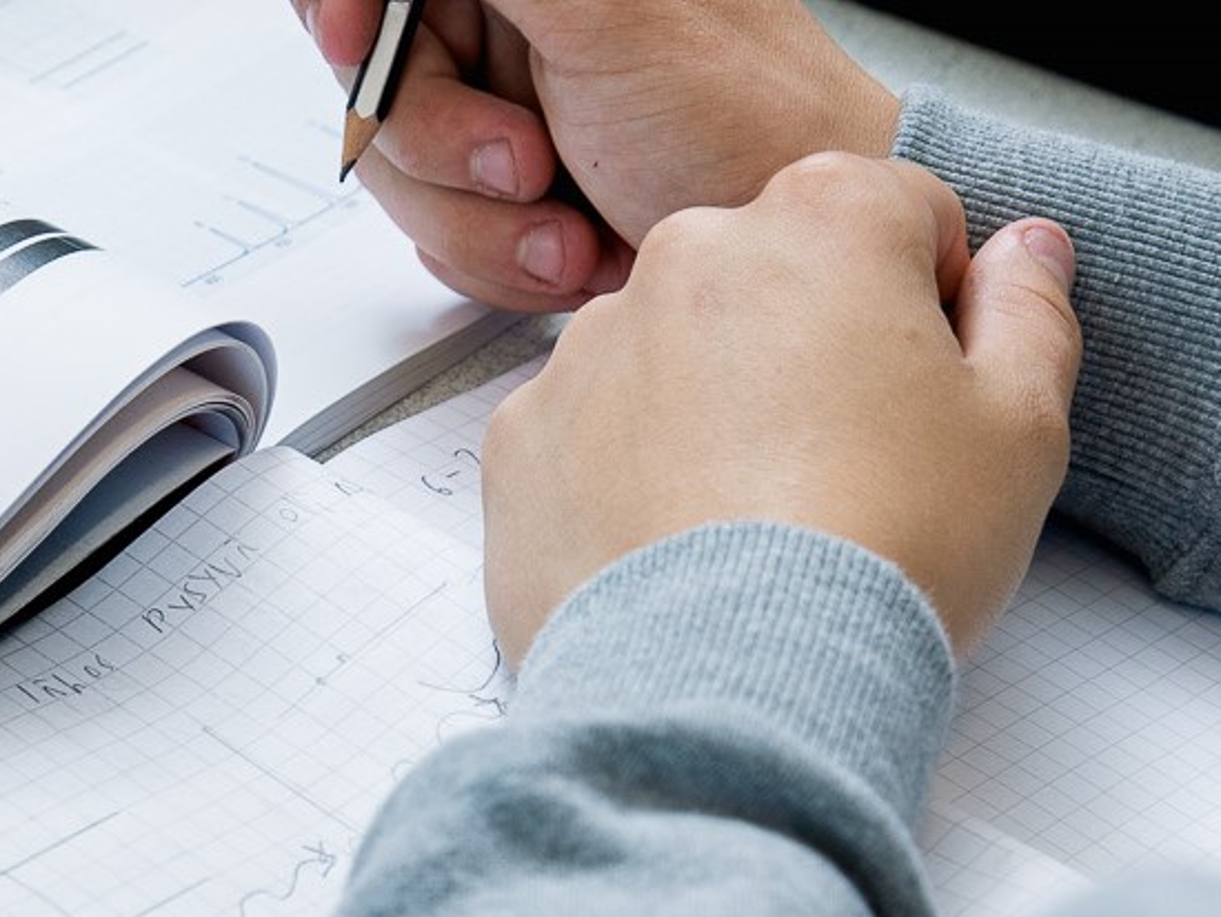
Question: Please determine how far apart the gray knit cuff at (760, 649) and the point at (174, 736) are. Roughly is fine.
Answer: 119 mm

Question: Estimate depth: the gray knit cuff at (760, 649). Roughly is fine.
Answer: 632 mm

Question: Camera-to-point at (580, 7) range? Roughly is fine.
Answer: 808 mm

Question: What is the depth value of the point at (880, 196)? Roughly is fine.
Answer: 739 mm

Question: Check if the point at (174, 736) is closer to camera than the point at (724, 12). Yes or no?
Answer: Yes

